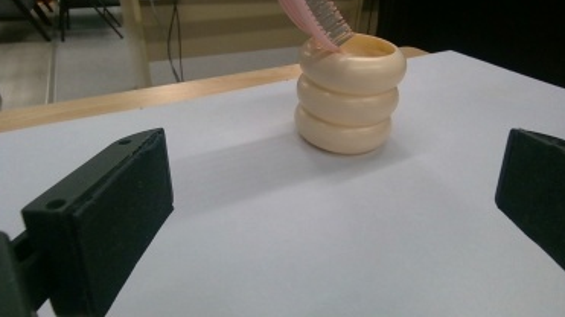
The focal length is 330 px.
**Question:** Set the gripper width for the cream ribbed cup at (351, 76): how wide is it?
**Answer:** It's about 0.097 meters across.

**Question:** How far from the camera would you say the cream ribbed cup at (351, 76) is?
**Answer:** 0.285 meters, roughly.

